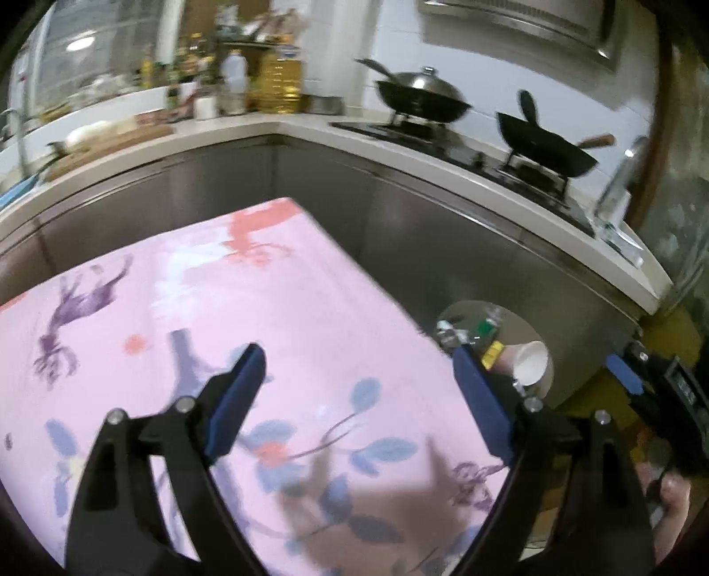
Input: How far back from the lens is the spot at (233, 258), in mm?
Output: 366 millimeters
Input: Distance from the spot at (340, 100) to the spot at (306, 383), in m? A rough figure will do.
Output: 1.10 meters
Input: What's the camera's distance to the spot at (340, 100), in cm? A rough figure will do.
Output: 96 centimeters
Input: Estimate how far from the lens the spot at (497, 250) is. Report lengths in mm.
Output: 518 millimeters
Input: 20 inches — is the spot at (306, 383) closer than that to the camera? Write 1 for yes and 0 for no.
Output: 1
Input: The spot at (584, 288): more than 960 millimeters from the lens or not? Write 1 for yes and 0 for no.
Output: 0
